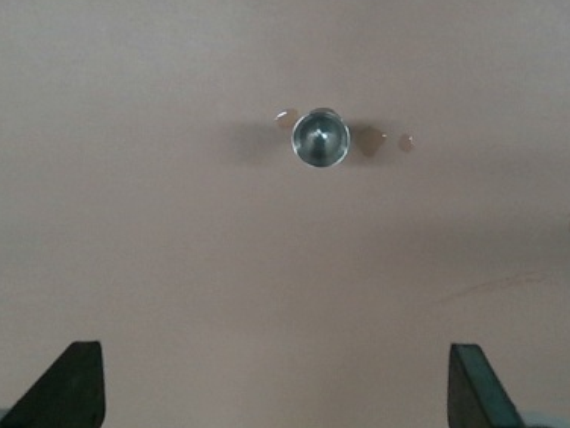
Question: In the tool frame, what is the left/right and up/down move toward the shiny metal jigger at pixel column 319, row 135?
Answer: 1.6cm right, 4.7cm up.

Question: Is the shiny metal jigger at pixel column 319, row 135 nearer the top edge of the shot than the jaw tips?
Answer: Yes.

